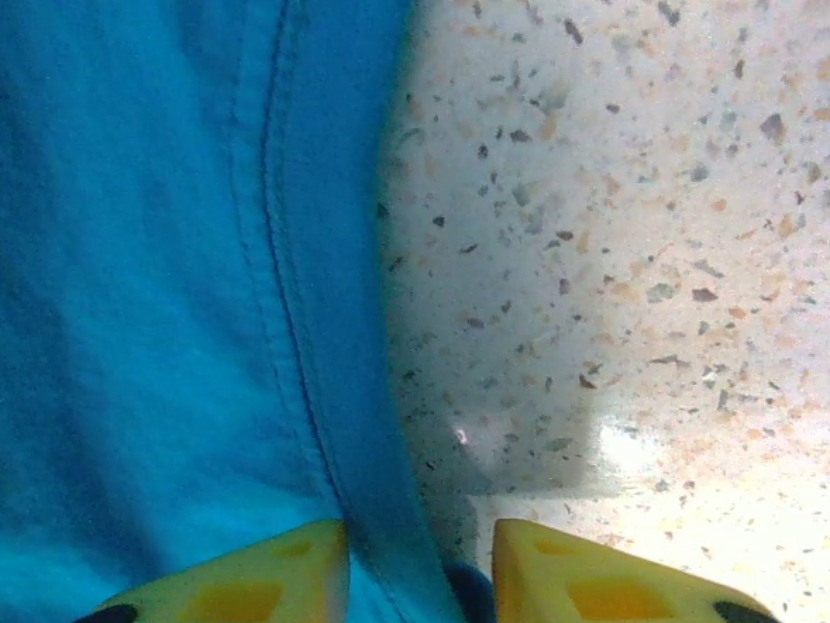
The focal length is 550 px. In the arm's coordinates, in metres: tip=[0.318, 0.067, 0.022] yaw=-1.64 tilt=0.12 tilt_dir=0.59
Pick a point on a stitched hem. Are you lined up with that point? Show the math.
Stitched hem: at (326, 351)
Going straight down, the gripper lands at: (421, 533)
Error right in the image ≈ -0.015 m
Error up in the image ≈ 0.033 m
Image right, in the arm's axes = (cos(yaw), sin(yaw)) = (cos(-1.64), sin(-1.64)) = (-0.069, -0.998)
Image up, in the arm's axes = (-sin(yaw), cos(yaw)) = (0.998, -0.069)
Move = error right × image right + error up × image up = -0.015 × (-0.069, -0.998) + 0.033 × (0.998, -0.069) = (0.034, 0.013) m
New position = tip + move = (0.318, 0.067) + (0.034, 0.013) = (0.352, 0.080) m
Length of the move = √(0.034² + 0.013²) = 0.036 m
Lined up (within 0.02 m)? 0.036 ≥ 0.02, so no
